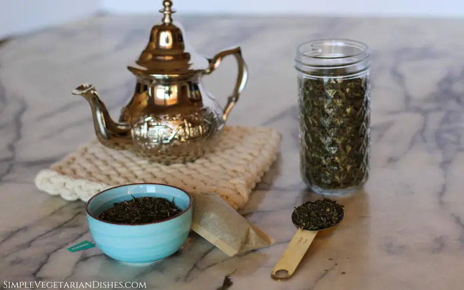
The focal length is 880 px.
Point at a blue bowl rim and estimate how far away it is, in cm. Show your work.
Pixel: (138, 224)
Edges: (85, 209), (192, 200)
Apparent size = sqrt((192 - 85)**2 + (209 - 200)**2) = 107 px
Actual size ~ 8.1 cm
Depth = focal length * actual size / apparent size = 880 * 8.1 / 107 = 66.6 cm
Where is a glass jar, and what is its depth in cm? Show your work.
Pixel: (333, 115)
Edges: (332, 39), (336, 194)
Apparent size = sqrt((336 - 332)**2 + (194 - 39)**2) = 155 px
Actual size ~ 12.9 cm
Depth = focal length * actual size / apparent size = 880 * 12.9 / 155 = 73.2 cm
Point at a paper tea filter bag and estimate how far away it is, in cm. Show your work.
Pixel: (225, 225)
Edges: (193, 204), (263, 247)
Apparent size = sqrt((263 - 193)**2 + (247 - 204)**2) = 82 px
Actual size ~ 6.3 cm
Depth = focal length * actual size / apparent size = 880 * 6.3 / 82 = 67.6 cm
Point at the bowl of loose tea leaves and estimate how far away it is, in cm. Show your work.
Pixel: (140, 221)
Edges: (89, 225), (191, 218)
Apparent size = sqrt((191 - 89)**2 + (225 - 218)**2) = 102 px
Actual size ~ 7.5 cm
Depth = focal length * actual size / apparent size = 880 * 7.5 / 102 = 64.7 cm
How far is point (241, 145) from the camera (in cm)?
85.8
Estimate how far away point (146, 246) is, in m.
0.64
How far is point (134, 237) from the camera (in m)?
0.63
